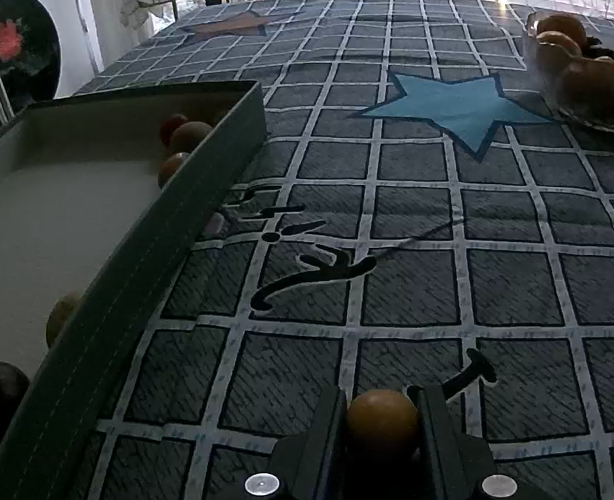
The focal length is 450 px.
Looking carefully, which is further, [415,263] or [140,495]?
[415,263]

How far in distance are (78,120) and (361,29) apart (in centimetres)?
28.6

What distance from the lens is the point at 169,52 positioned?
441mm

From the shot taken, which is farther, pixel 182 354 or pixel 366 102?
pixel 366 102

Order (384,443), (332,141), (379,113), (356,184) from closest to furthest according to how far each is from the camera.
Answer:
(384,443), (356,184), (332,141), (379,113)

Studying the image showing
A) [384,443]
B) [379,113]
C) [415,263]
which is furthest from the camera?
[379,113]

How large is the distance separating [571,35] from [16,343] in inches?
14.58

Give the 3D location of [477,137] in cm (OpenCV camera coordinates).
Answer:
(9.4, -6.5, 23.1)

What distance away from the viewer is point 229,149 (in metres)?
0.21

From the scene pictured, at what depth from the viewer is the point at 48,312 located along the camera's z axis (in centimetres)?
17.0

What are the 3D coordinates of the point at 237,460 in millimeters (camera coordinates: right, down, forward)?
(-22, 60, 118)

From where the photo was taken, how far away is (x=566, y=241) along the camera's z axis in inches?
6.54

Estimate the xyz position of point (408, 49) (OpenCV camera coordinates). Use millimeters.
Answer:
(83, -178, 357)

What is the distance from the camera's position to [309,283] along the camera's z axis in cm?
16.5

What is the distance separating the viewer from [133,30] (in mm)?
1528

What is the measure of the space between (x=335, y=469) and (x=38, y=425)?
0.279 feet

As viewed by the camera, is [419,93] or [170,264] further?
[419,93]

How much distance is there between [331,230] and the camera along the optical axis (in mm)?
185

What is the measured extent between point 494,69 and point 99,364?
336 millimetres

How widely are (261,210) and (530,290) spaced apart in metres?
0.12

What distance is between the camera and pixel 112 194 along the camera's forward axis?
0.23m

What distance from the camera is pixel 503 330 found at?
139mm

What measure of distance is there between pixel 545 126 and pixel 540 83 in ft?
0.13
